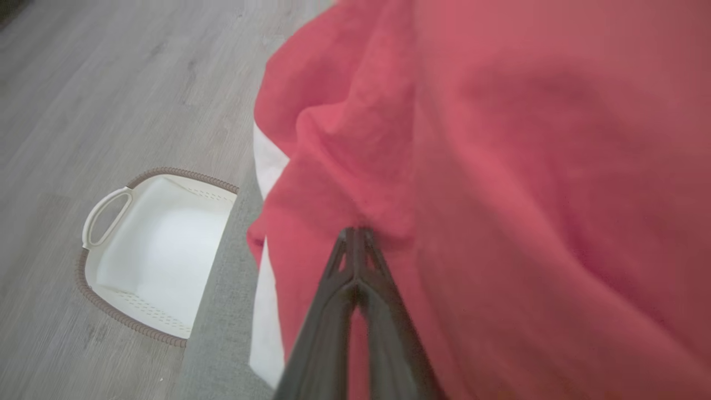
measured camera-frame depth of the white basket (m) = 0.485
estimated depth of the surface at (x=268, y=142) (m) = 0.131
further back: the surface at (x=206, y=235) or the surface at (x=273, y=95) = surface at (x=206, y=235)
